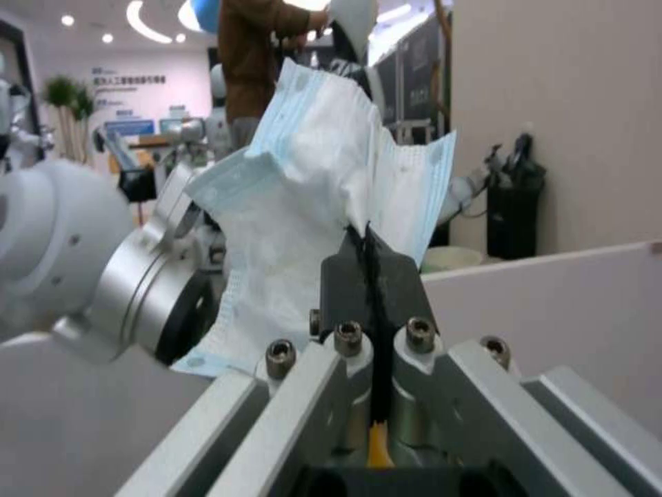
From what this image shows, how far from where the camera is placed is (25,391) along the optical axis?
20.05 inches

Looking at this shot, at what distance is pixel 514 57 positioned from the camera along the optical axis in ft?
4.36

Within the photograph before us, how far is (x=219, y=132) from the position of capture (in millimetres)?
2313

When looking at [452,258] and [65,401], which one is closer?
[65,401]

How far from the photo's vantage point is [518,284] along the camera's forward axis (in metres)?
0.66

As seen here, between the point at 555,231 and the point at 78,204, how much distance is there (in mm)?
1382

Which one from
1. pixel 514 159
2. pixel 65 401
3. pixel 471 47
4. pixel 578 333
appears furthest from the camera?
pixel 471 47

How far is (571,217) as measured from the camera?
1136 millimetres

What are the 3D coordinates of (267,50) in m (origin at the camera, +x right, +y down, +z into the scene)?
(-0.331, -0.757, 1.747)

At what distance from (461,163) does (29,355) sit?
1.77 metres

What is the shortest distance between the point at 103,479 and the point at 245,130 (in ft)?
4.68

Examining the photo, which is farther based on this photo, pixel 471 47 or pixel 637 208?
pixel 471 47

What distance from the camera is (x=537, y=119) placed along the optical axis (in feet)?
4.08

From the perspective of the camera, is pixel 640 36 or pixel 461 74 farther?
pixel 461 74

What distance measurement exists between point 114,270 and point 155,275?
1.08 inches

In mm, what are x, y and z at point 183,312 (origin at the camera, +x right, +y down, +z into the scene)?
(-115, 39, 260)

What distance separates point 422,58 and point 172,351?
2.77m

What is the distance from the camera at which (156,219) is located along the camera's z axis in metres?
0.27

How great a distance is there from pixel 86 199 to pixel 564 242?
4.475 feet

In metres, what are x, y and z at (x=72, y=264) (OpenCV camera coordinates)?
(-0.179, 0.010, 0.230)

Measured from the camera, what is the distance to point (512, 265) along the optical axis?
0.66m

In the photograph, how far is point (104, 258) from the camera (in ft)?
0.81

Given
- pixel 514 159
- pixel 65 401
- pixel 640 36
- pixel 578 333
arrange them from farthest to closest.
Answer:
pixel 514 159 → pixel 640 36 → pixel 578 333 → pixel 65 401
